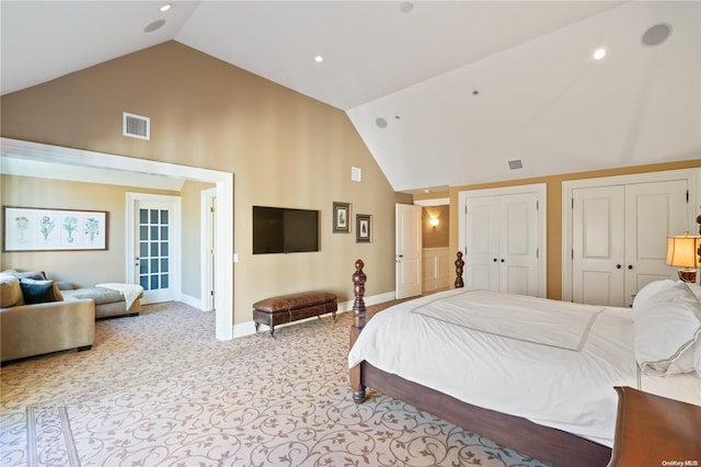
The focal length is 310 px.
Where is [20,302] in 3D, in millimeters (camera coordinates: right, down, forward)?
(-3652, 757, 3467)

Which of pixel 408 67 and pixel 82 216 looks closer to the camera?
pixel 408 67

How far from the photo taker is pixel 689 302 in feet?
5.58

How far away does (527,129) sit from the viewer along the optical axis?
4371 mm

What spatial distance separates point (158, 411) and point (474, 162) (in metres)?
5.23

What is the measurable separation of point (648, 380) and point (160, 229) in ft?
24.2

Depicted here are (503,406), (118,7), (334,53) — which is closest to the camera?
(503,406)

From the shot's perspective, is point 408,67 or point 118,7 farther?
point 408,67

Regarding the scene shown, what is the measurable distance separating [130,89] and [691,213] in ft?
21.9

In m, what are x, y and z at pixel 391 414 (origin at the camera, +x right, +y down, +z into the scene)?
(0.32, 1.40, 2.42)

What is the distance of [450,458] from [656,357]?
4.08 feet

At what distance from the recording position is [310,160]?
5.12 m

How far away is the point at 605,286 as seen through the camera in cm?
448

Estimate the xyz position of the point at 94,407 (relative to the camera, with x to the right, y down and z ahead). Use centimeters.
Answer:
(-205, 139, 251)

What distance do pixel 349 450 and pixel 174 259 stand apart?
19.3 ft

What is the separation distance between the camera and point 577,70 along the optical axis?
11.3 ft

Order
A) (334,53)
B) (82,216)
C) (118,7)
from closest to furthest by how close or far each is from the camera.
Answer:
(118,7), (334,53), (82,216)

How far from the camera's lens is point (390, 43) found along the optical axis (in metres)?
3.44

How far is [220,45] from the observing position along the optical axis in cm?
371

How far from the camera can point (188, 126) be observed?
12.4ft

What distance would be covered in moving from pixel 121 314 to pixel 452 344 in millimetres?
5523

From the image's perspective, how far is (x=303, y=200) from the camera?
504cm

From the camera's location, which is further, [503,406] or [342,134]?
[342,134]
